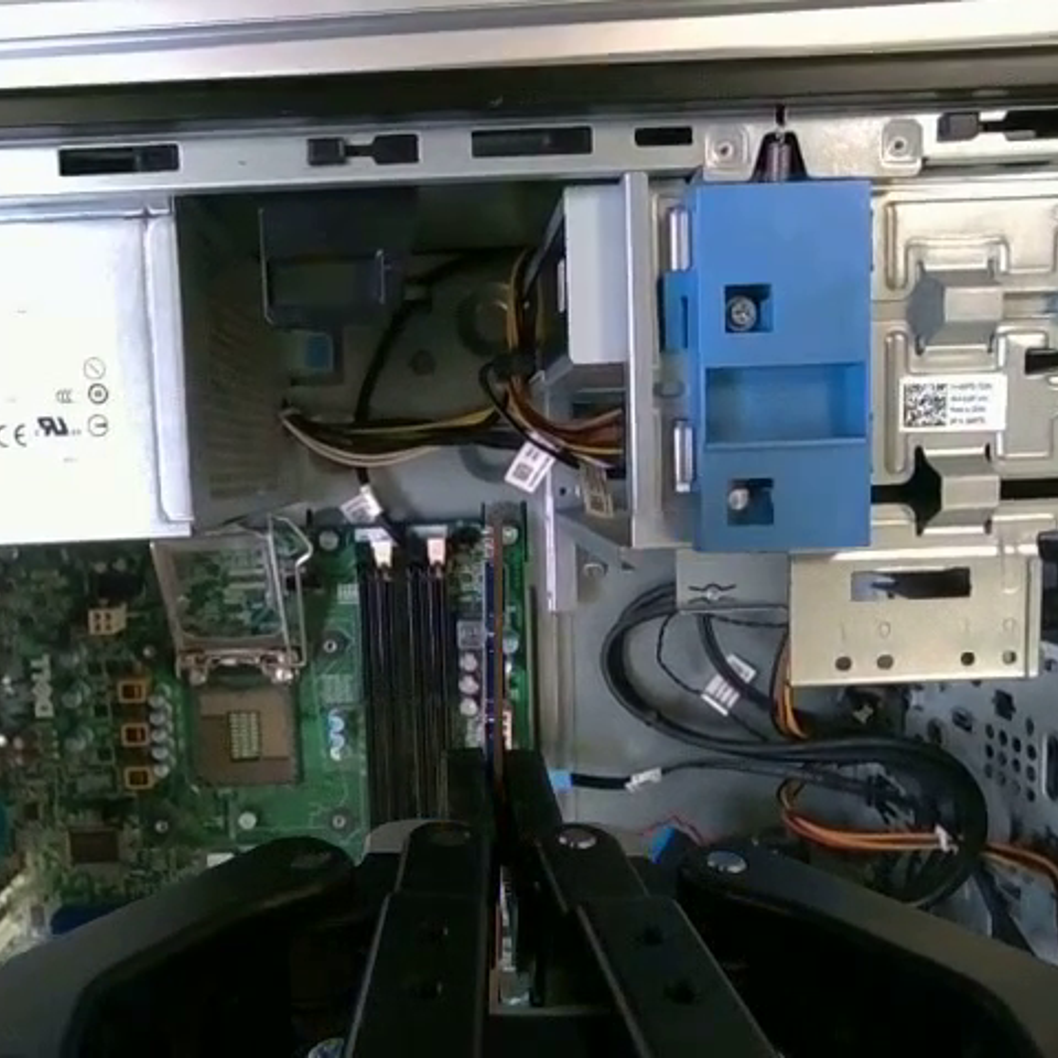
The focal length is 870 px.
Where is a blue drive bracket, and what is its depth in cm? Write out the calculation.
Location: (768, 309)
Endpoints: (767, 184), (767, 549)
Span in the image = 549 - 184 = 365 px
Actual span ≈ 8.1 cm
Depth = focal length × actual span / span in the image = 870 × 8.1 / 365 = 19.3 cm
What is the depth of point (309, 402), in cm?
35.8
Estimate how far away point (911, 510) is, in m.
0.21
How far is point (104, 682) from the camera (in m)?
0.36
